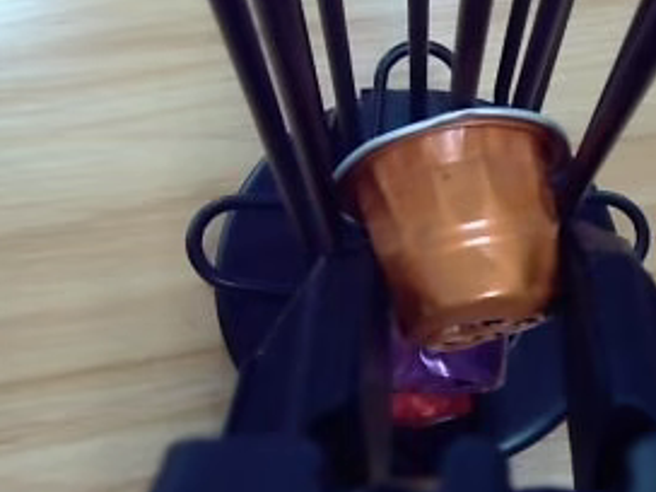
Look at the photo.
Tell me the distance between the camera and pixel column 170, row 293. (in inches) Return JSON. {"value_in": 8.2}
Range to pixel column 8, row 203 in inches? Return JSON. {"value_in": 8.8}
How far is pixel column 121, row 215 from me, looking through this camera in inches? Return JSON. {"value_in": 8.6}
Tell me how far it is between pixel column 206, row 312 and pixel column 201, row 133. (in inches) Return JSON. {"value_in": 2.2}
